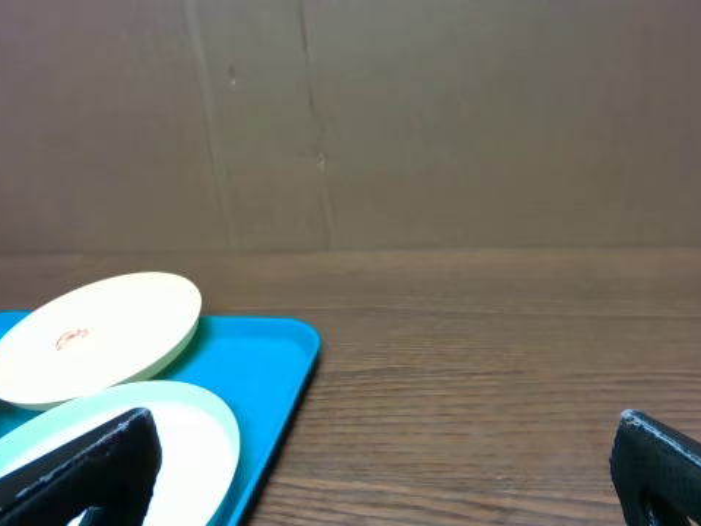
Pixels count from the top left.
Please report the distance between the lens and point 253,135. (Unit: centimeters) 62.6 cm
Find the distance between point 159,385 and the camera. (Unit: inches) 15.1 in
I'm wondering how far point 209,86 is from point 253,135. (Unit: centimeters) 7.9 cm
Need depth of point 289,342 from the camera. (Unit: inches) 17.8 in
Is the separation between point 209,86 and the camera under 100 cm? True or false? true
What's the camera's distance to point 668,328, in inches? 16.3 in
